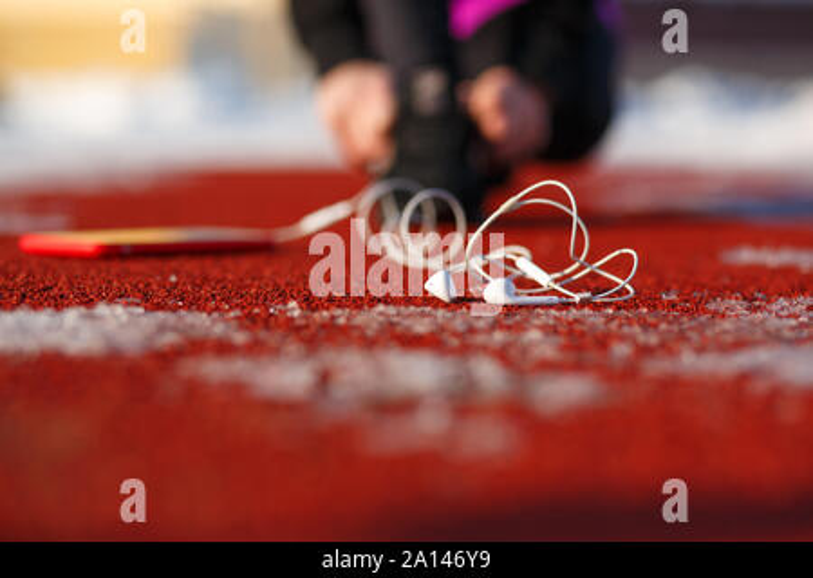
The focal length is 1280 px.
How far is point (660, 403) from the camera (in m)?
0.439
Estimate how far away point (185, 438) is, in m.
0.413
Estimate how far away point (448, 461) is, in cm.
40.0
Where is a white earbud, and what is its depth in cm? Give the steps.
Position in the image: (510, 295)
Edges: (485, 289), (562, 302)
Size in pixels = √((562 - 485)² + (302 - 289)²) = 78 px
Actual size ≈ 3.4 cm
Depth = focal length · actual size / size in pixels = 1280 · 3.4 / 78 = 55.8 cm
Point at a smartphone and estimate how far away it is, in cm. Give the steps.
Position in the image: (145, 241)
Edges: (20, 244), (270, 239)
Size in pixels = √((270 - 20)² + (244 - 239)²) = 250 px
Actual size ≈ 13.5 cm
Depth = focal length · actual size / size in pixels = 1280 · 13.5 / 250 = 69.1 cm
